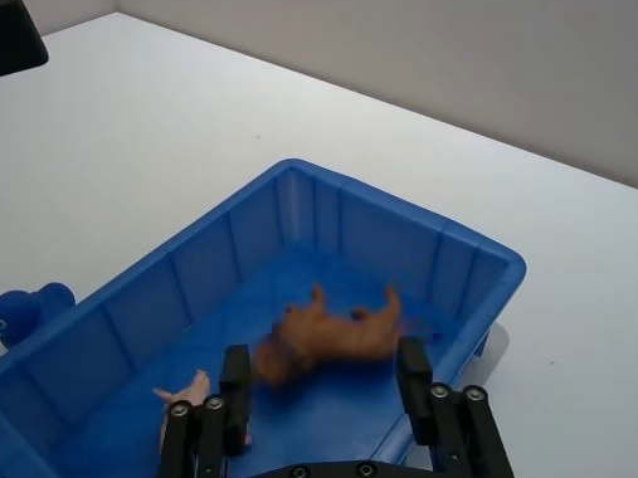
<question>How much distance lies between the point at (403, 344) and the point at (548, 370), point to point?
[A] 18.3cm
[B] 33.9cm
[C] 9.8cm
[D] 5.3cm</question>
<answer>[A]</answer>
<question>How far away from the viewer does the point at (462, 444) sit?
[A] 13.7cm
[B] 8.1cm
[C] 23.1cm
[D] 4.8cm</question>
<answer>[A]</answer>
<question>Judging from the image, how far is the point at (123, 316) from the point at (462, 444)?
[A] 5.9cm
[B] 38.1cm
[C] 10.9cm
[D] 20.4cm</question>
<answer>[D]</answer>
<question>Measure the straight-line distance from the point at (346, 294) to the point at (219, 170).
[A] 7.1cm
[B] 13.9cm
[C] 19.6cm
[D] 9.9cm</question>
<answer>[C]</answer>
